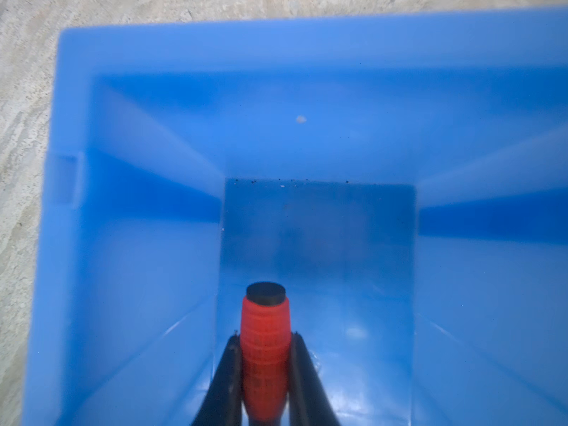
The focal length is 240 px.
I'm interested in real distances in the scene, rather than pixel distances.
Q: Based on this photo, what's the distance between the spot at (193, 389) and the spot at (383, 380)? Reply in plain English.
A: Somewhere around 118 mm.
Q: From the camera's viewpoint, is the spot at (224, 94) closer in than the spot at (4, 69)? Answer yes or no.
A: yes
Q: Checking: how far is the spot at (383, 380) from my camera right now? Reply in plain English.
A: Its depth is about 159 mm.
